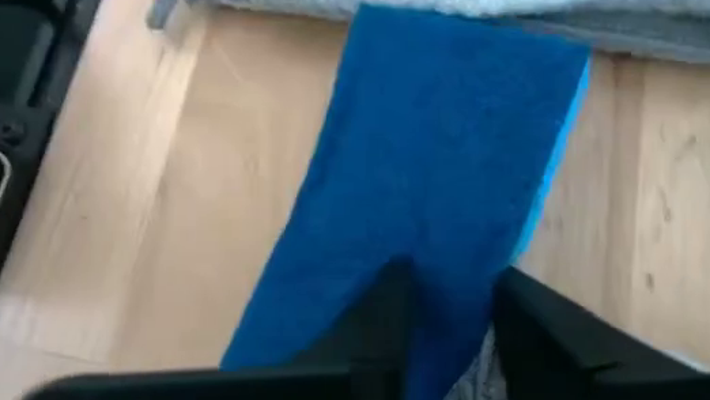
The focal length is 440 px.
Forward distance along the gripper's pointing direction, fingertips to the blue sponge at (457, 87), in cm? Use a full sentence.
Ignoring sideways offset, the blue sponge at (457, 87) is ahead of the fingertips along the tool axis by 0.5 centimetres.
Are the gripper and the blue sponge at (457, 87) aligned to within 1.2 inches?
No.
